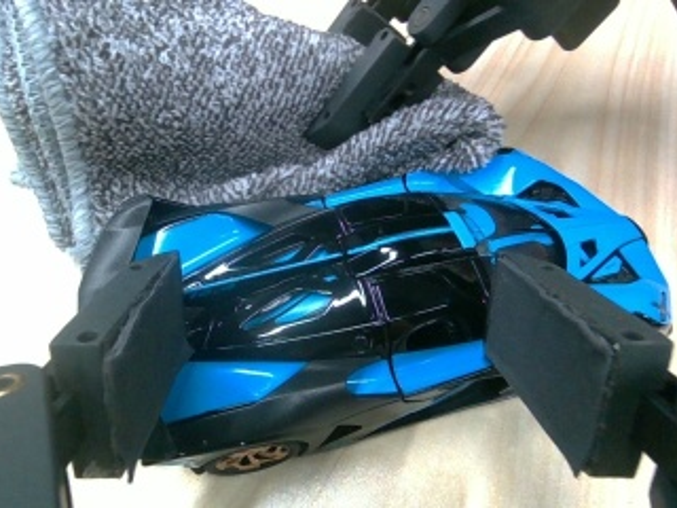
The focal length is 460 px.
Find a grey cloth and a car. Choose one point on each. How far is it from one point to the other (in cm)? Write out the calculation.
Grey cloth: at (159, 94), depth ~ 12.4 cm
Car: at (337, 280), depth ~ 10.9 cm
Offset across the image ~ 6.8 cm
Depth offset = 12.4 - 10.9 = 1.5 cm
Total distance = sqrt(offset across the image**2 + depth offset**2) = sqrt(6.8**2 + 1.5**2) = 7.0 cm
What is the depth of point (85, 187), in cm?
12.9
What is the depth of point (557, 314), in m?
0.070
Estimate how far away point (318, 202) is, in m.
0.127
